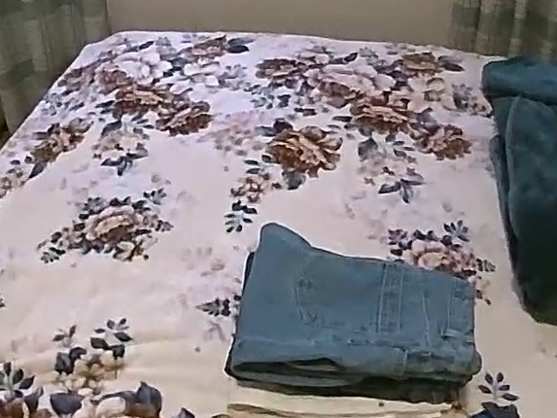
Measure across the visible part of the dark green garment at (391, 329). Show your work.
True size ≈ 29.9 cm
Endpoints: (241, 300), (474, 345)
Apparent size = √((474 - 241)² + (345 - 300)²) = 237 px
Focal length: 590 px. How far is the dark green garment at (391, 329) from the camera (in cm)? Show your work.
Distance = focal length × true size / apparent size = 590 × 29.9 / 237 = 74.4 cm
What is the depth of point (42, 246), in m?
0.996
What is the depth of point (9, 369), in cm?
79.5
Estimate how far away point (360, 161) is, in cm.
112.9
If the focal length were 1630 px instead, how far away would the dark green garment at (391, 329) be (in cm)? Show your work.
Distance = focal length × true size / apparent size = 1630 × 29.9 / 237 = 205.6 cm
